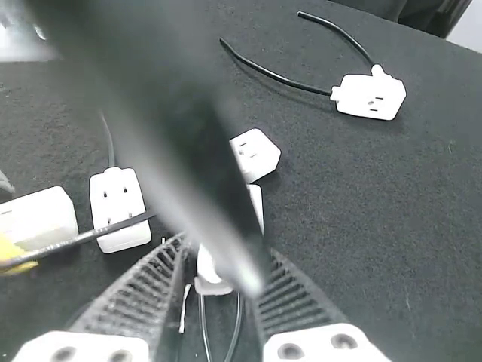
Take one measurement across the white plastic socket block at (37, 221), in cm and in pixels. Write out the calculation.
Real size ≈ 3.0 cm
Edge pixels: (29, 194), (45, 246)
Apparent size = √((45 − 29)² + (246 − 194)²) = 54 px
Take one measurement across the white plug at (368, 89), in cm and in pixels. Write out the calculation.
Real size ≈ 5.0 cm
Edge pixels: (339, 86), (405, 95)
Apparent size = √((405 − 339)² + (95 − 86)²) = 67 px
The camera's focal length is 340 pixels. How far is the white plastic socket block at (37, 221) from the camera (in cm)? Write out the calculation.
Distance = focal length × real size ÷ apparent size = 340 × 3.0 ÷ 54 = 18.9 cm
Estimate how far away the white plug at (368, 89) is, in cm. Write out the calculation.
Distance = focal length × real size ÷ apparent size = 340 × 5.0 ÷ 67 = 25.4 cm
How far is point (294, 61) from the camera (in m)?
0.299
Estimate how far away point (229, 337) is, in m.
0.183
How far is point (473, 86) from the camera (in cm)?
29.9
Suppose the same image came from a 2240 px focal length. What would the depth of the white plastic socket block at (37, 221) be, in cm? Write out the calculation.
Distance = focal length × real size ÷ apparent size = 2240 × 3.0 ÷ 54 = 124.4 cm
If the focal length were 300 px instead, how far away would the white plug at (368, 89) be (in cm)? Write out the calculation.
Distance = focal length × real size ÷ apparent size = 300 × 5.0 ÷ 67 = 22.4 cm
